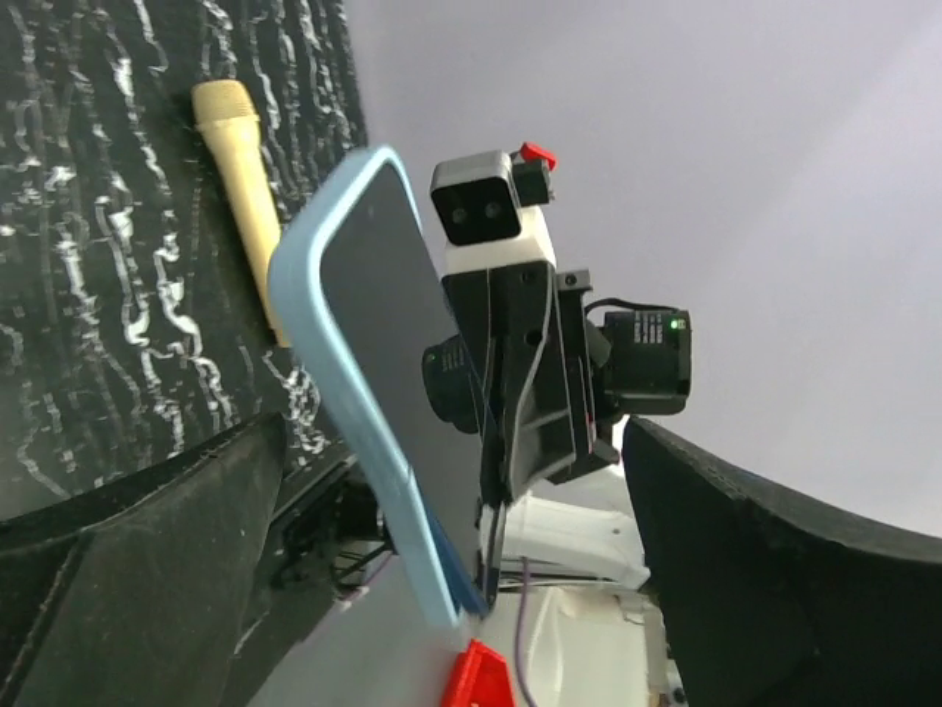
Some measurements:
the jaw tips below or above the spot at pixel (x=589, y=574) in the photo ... above
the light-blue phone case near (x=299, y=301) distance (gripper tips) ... 5.3 centimetres
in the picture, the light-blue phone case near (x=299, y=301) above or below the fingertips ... above
